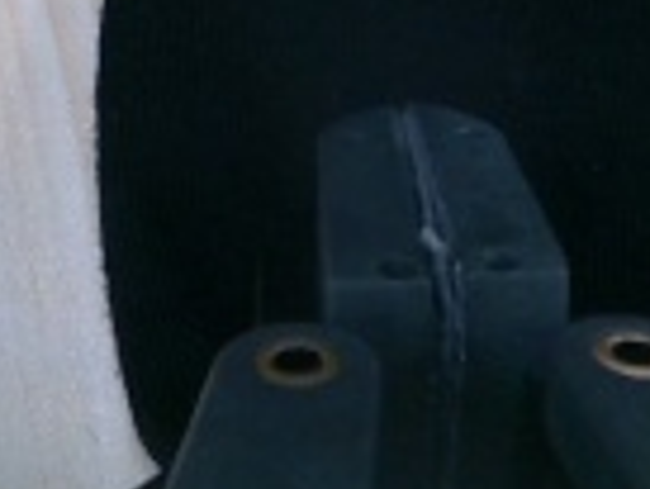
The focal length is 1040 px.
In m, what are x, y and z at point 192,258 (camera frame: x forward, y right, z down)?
(0.104, -0.013, 0.001)

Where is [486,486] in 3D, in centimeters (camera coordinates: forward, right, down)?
(7.0, 1.1, 1.6)

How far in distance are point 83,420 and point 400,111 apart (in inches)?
2.10

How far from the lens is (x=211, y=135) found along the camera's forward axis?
0.349 ft

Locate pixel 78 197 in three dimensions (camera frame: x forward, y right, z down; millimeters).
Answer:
(124, -30, -6)

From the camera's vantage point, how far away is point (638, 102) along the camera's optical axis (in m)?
0.101

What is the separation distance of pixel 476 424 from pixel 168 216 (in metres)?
0.048

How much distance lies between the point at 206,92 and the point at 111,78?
14mm

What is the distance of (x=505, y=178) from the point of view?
77 millimetres

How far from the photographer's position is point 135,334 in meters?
0.109

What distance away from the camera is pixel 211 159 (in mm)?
106

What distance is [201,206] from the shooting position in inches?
4.13

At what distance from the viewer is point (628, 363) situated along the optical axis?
0.210 feet

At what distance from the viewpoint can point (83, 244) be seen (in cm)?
12.3

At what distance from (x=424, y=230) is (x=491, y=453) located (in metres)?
0.015

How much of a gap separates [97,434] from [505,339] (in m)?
0.064

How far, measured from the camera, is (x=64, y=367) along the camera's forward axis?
0.119 m

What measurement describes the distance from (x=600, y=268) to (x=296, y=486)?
5.2 cm
